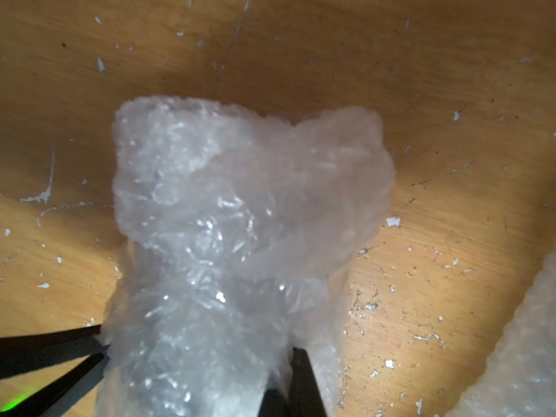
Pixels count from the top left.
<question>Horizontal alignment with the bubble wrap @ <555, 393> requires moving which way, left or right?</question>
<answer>right</answer>
